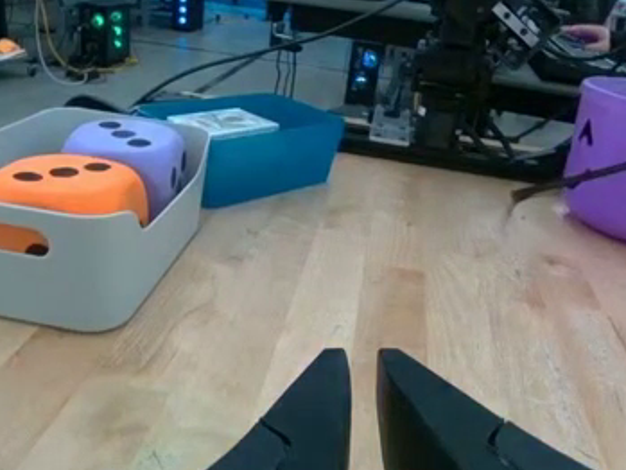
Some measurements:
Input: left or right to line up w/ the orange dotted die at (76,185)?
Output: Left.
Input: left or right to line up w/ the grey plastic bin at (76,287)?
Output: Left.
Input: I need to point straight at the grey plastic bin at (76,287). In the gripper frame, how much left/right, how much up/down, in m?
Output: 0.140 metres left, then 0.069 metres down.
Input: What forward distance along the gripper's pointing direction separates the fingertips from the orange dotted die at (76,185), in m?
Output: ~0.234 metres.
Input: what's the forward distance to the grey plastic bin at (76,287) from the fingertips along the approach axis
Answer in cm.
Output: ~20.9 centimetres.
